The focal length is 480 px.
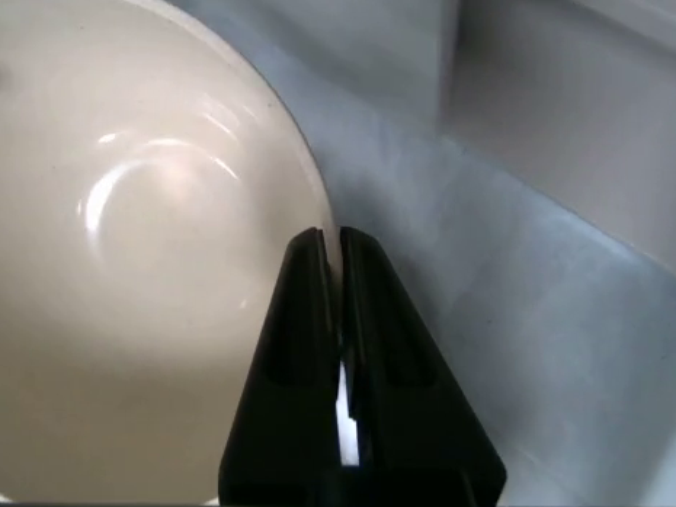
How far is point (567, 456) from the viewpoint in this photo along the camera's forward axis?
1.949 feet

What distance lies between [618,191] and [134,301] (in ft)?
1.310

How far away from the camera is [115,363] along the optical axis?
0.556ft

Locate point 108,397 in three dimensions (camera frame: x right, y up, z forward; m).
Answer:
(-0.082, -0.051, 0.163)

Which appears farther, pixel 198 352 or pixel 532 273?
pixel 532 273

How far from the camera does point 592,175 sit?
423 millimetres

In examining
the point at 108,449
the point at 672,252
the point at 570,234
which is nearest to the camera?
the point at 108,449

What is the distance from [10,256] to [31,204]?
2.0 centimetres

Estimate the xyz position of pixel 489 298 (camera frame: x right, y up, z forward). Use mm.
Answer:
(186, -56, 612)

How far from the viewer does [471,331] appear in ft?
2.022

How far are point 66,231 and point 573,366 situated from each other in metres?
0.589

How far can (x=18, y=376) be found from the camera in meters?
0.157

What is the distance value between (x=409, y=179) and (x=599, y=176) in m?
0.247

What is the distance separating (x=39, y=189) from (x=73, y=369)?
6.6 centimetres

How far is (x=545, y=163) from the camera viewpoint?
1.444ft

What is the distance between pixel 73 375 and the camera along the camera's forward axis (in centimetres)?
16.5

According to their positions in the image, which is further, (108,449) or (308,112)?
(308,112)

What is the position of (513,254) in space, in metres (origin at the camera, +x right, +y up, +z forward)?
(0.214, -0.002, 0.605)

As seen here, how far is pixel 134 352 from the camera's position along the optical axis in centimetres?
17.1

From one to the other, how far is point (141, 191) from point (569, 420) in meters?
0.593

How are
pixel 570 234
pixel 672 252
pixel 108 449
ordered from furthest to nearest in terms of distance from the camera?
pixel 570 234
pixel 672 252
pixel 108 449

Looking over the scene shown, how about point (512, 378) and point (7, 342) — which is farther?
point (512, 378)

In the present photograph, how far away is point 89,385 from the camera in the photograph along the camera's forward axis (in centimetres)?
16.4
